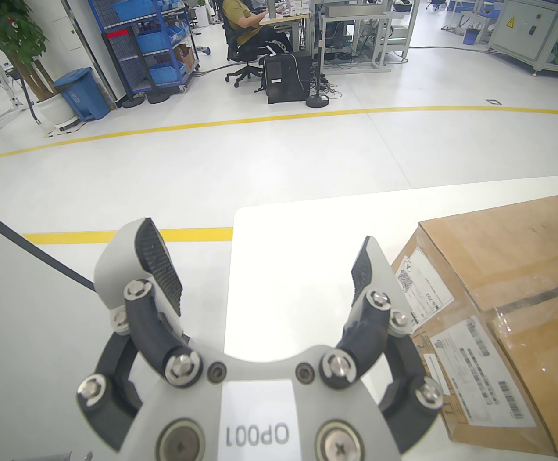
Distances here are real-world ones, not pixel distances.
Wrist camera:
> dist the point at x=165, y=75 to the point at x=363, y=132?
2.61 meters
> Tell me the distance between the camera and the point at x=402, y=186.
1.41 meters
> What's the distance from my viewpoint to the point at x=174, y=241?
1.20 meters
